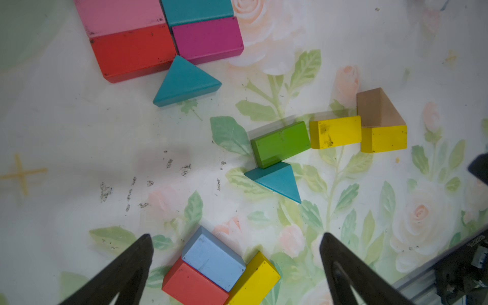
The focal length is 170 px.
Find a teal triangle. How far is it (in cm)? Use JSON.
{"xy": [187, 83], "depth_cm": 14.0}
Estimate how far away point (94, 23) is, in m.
0.135
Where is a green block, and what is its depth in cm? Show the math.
Position in the image: (283, 143)
Opposite edges: (254, 155), (308, 134)
Size in pixels = sqrt((308 - 254)^2 + (155 - 134)^2) = 58 px
Physical size ≈ 6.3 cm
Depth = focal length * physical size / size in pixels = 170 * 6.3 / 58 = 18.5 cm
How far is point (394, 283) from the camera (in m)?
0.255
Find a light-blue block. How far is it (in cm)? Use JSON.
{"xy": [207, 254], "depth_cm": 16.6}
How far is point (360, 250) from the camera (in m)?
0.234
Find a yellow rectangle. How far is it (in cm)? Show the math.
Position in the image: (333, 132)
Opposite edges: (334, 119), (337, 146)
Size in pixels = sqrt((337 - 334)^2 + (146 - 119)^2) = 27 px
Physical size ≈ 2.9 cm
Depth = focal length * physical size / size in pixels = 170 * 2.9 / 27 = 18.3 cm
